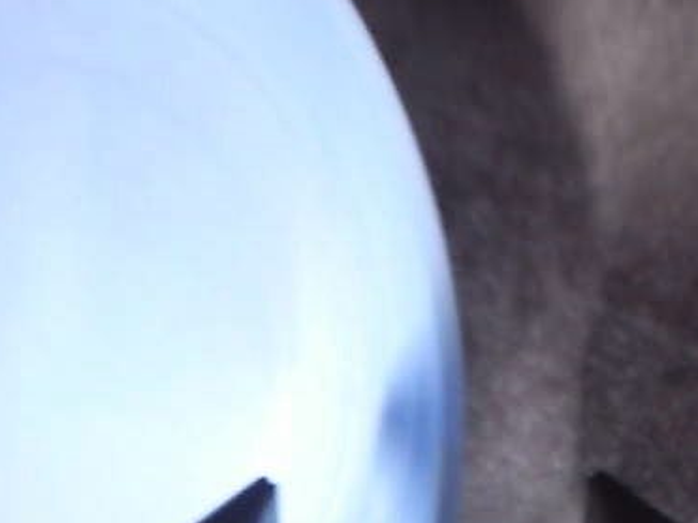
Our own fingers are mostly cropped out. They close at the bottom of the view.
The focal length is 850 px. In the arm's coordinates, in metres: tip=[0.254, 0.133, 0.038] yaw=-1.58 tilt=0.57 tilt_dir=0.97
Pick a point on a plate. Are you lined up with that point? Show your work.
Plate: pixel (134, 273)
Going straight down, the gripper lands at: (433, 502)
Gap right in the picture: about -0.062 m
Gap up in the picture: about 0.031 m
Picture right, in the arm's axes = (cos(yaw), sin(yaw)) = (cos(-1.58), sin(-1.58)) = (-0.009, -1.000)
Picture up, in the arm's axes = (-sin(yaw), cos(yaw)) = (1.000, -0.009)
Move = gap right * picture right + gap up * picture up = -0.062 * (-0.009, -1.000) + 0.031 * (1.000, -0.009) = (0.032, 0.062) m
Target = tip + move = (0.254, 0.133) + (0.032, 0.062) = (0.286, 0.195) m
Distance to move = sqrt(0.032^2 + 0.062^2) = 0.070 m
Lined up (within 0.02 m)? 0.070 >= 0.02, so no
